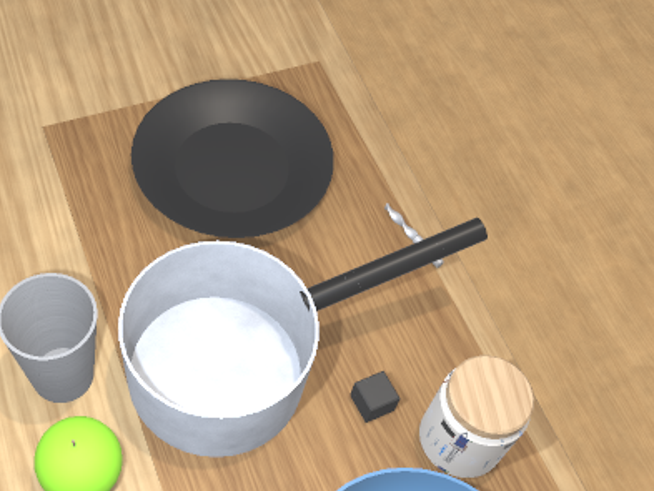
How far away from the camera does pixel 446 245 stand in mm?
805

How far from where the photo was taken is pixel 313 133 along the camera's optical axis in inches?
38.75

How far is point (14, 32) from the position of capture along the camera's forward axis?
104.1cm

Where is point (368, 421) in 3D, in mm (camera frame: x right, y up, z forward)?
(37, -161, 826)

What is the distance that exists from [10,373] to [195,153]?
0.31 metres

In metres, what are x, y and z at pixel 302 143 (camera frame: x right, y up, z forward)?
(-0.028, 0.110, 0.984)

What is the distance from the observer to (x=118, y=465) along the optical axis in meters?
0.73

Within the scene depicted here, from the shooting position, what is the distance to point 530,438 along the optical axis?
84.2cm

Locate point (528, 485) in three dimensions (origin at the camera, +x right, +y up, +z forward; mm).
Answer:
(177, -213, 816)

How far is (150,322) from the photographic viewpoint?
0.84 metres

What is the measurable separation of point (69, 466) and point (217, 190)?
1.151ft

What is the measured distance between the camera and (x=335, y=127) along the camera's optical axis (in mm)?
1020

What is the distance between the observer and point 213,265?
32.57 inches

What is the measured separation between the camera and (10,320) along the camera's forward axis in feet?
2.42
